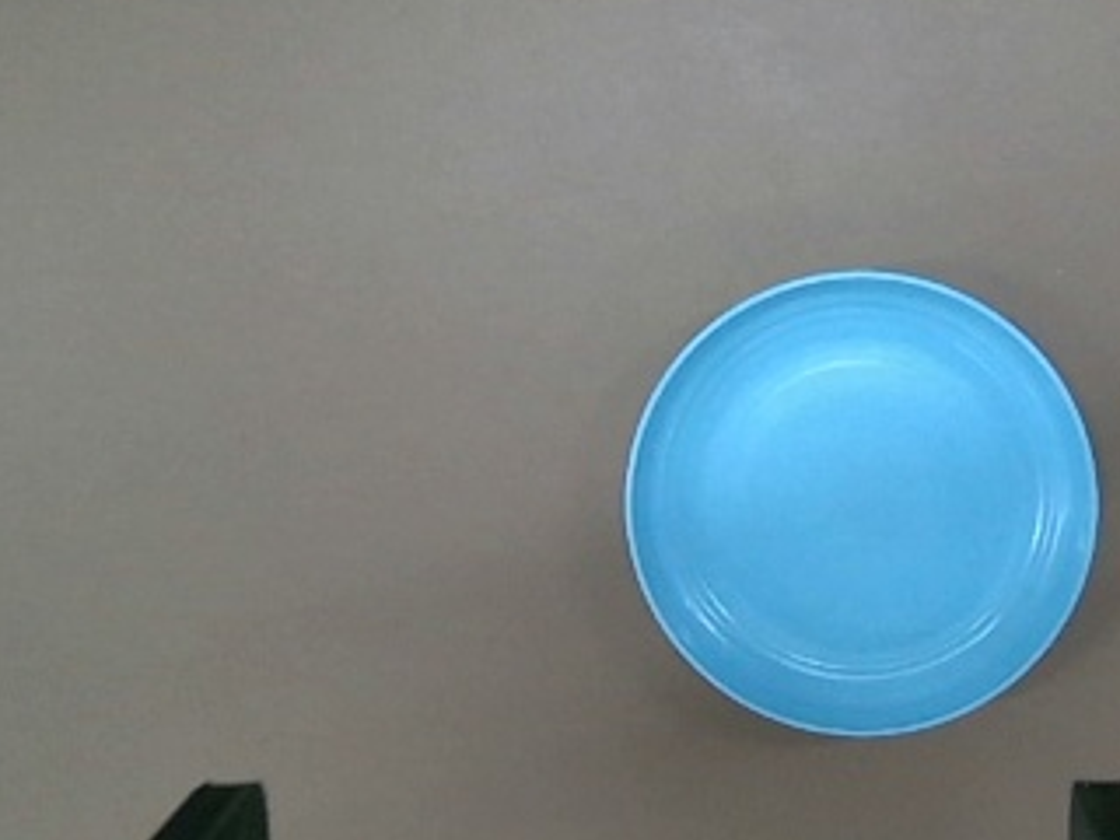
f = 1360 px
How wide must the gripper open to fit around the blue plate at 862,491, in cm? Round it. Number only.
20

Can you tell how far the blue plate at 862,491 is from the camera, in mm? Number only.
587

